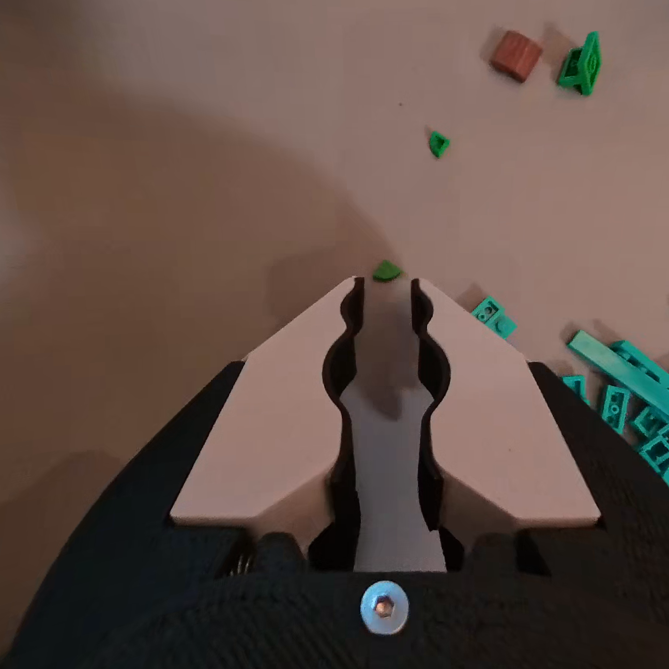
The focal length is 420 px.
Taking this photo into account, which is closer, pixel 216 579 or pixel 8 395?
pixel 216 579

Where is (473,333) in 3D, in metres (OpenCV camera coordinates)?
(0.036, -0.001, 0.100)

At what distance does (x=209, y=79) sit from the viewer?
17.5 centimetres

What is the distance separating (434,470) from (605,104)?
0.571 ft

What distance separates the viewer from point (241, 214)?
167 mm

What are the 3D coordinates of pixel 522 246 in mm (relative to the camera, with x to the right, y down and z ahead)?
(76, -35, 153)

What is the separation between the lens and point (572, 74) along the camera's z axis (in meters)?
0.15

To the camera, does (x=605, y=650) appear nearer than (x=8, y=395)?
Yes

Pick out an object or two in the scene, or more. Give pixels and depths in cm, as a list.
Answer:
- brown brick (515, 57): 15.4 cm

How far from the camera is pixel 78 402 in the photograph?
0.17m

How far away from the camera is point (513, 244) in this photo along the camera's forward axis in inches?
6.05

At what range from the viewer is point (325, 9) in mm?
172

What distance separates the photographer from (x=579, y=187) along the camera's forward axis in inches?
6.01

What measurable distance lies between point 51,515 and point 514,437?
0.534 ft

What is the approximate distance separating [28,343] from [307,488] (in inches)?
5.81

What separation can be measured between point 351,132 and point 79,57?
115 mm

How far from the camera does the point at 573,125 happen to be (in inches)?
6.12
